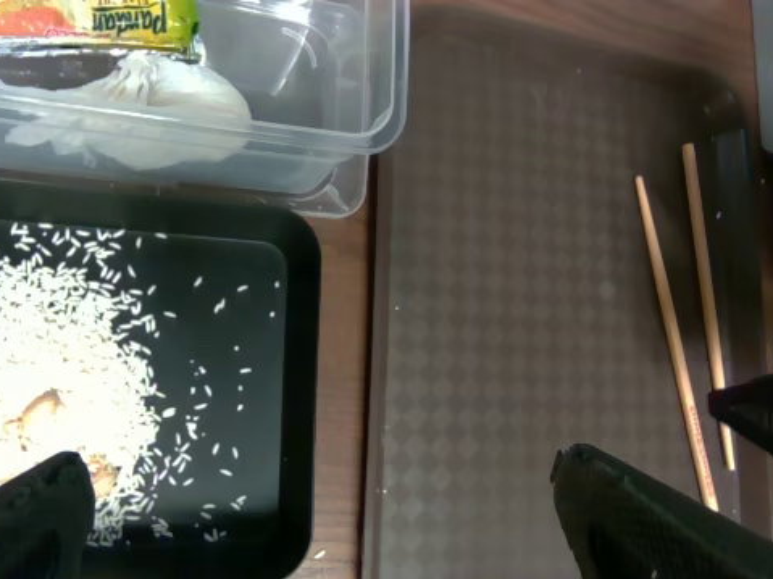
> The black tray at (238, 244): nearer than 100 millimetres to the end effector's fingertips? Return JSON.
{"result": false}
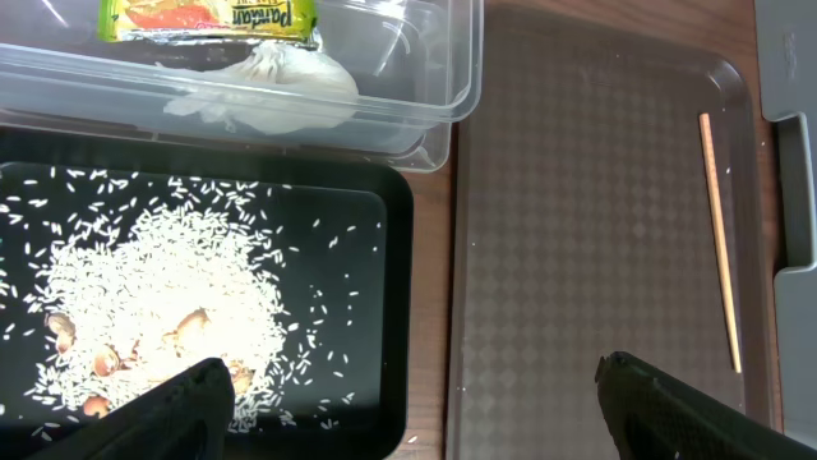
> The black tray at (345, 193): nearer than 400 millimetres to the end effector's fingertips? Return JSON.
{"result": true}
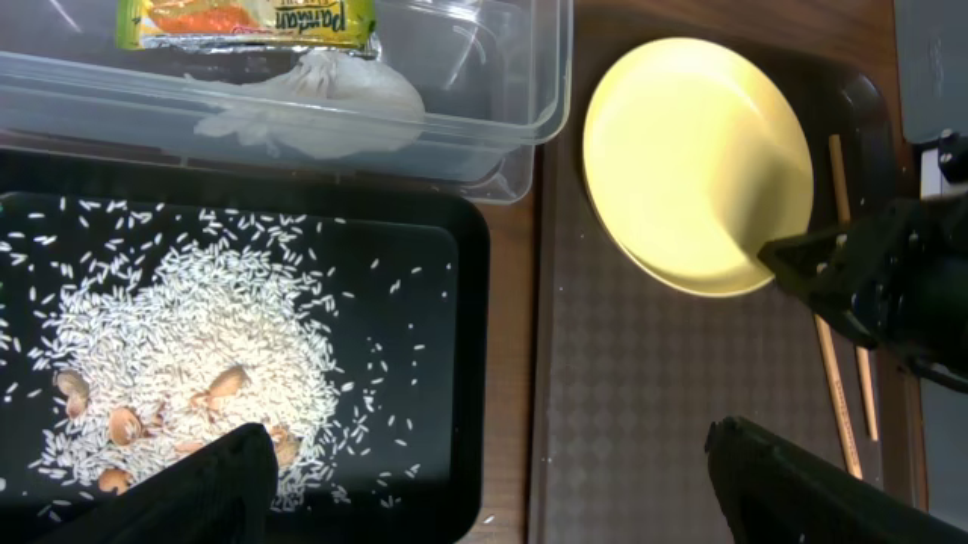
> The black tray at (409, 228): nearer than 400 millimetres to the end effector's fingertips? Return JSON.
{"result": true}
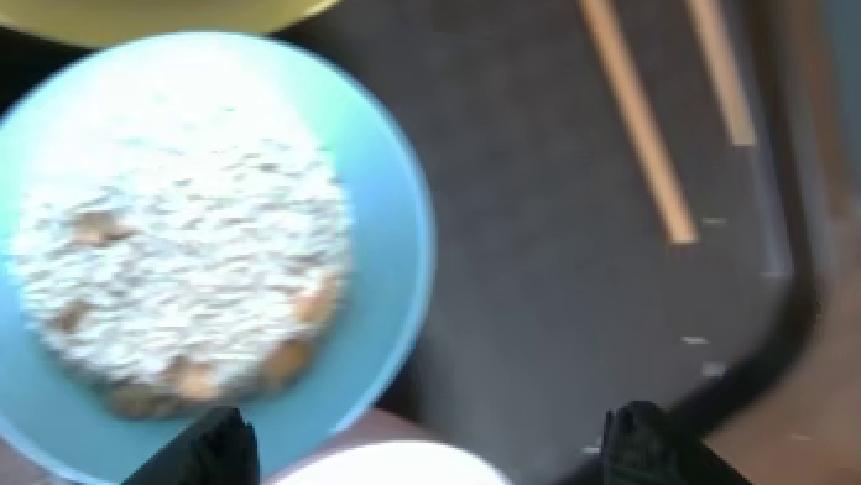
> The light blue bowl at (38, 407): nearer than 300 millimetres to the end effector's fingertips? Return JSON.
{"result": true}
